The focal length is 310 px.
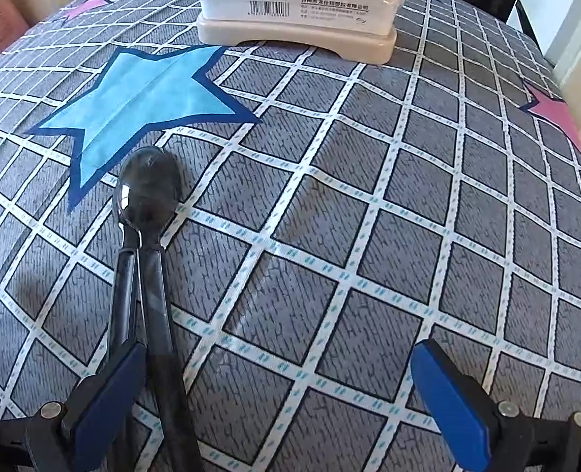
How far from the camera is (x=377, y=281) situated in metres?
0.125

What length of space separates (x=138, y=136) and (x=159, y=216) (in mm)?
62

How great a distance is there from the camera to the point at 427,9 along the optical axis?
0.288 metres

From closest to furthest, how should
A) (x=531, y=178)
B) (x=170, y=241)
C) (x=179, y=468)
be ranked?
(x=179, y=468)
(x=170, y=241)
(x=531, y=178)

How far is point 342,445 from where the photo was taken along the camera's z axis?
0.313 feet

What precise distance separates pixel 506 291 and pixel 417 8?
34.3 centimetres

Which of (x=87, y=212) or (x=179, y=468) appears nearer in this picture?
(x=179, y=468)

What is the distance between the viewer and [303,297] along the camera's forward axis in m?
0.122

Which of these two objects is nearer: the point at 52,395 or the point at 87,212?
the point at 52,395

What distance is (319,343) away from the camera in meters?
0.114

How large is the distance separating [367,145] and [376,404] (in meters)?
0.126

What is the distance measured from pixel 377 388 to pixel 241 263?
0.241ft

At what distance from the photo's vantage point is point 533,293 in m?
0.126

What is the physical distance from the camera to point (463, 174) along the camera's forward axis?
158 millimetres

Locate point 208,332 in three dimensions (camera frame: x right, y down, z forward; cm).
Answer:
(-3.1, 3.7, 11.3)

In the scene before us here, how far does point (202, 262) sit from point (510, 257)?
0.152m

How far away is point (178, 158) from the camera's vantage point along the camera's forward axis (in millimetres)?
152

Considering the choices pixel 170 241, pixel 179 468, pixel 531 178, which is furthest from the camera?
pixel 531 178

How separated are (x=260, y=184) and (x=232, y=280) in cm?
4.8

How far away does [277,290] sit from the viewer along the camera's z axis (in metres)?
0.122

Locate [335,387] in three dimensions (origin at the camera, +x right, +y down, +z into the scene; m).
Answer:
(0.017, 0.056, 0.106)

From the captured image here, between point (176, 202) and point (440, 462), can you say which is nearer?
point (440, 462)

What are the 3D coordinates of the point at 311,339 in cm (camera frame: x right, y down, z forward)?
(0.8, 3.9, 11.4)
